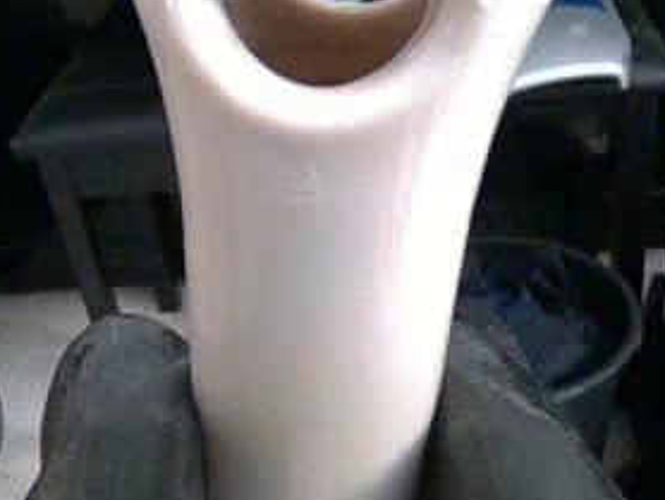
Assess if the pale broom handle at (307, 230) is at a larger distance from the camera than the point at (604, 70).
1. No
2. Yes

1

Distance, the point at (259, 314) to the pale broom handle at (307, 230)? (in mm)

9 millimeters.

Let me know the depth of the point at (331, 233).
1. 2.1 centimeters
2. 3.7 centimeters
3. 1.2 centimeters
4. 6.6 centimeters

4

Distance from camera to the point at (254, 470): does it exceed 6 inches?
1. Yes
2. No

2

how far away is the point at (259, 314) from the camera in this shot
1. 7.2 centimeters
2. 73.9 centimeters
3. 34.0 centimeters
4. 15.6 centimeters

1

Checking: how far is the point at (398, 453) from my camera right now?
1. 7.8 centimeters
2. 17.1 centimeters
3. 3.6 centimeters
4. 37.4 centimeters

1

